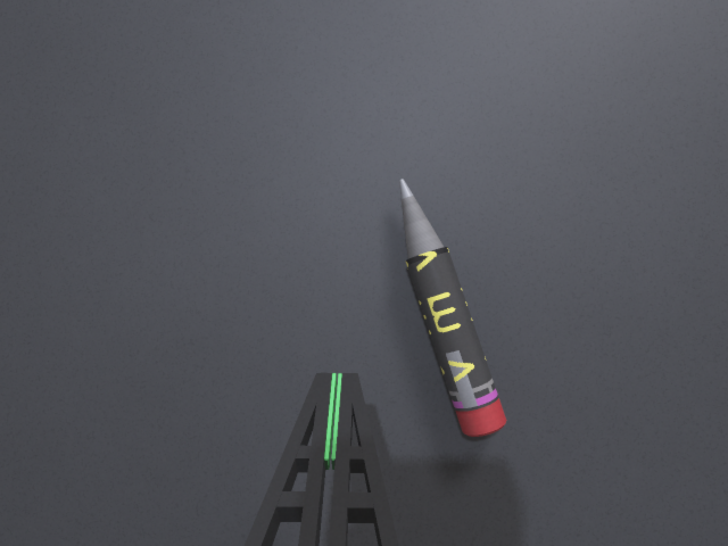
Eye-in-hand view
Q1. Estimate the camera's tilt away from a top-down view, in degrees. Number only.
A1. 5

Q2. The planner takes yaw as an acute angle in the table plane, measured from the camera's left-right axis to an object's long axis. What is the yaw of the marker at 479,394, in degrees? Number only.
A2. 72

